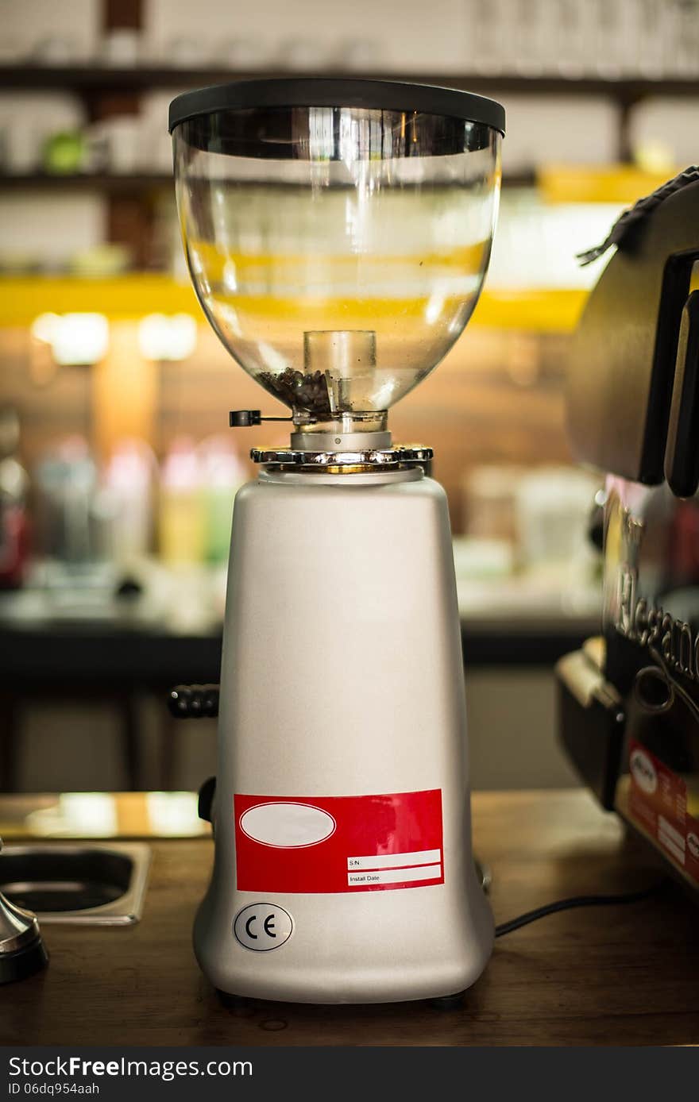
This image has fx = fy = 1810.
- Tell me the distance from the camera to the coffee grinder. Use inches. Roughly is fine. Return JSON.
- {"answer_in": 41}
- Can you tell how far the white grinder body is from the camera in inches? Roughly is fine. Return JSON.
- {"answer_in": 41}
- At what distance from the camera does the black power cord appear in inches? Roughly is fine. Return JSON.
- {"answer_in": 47}
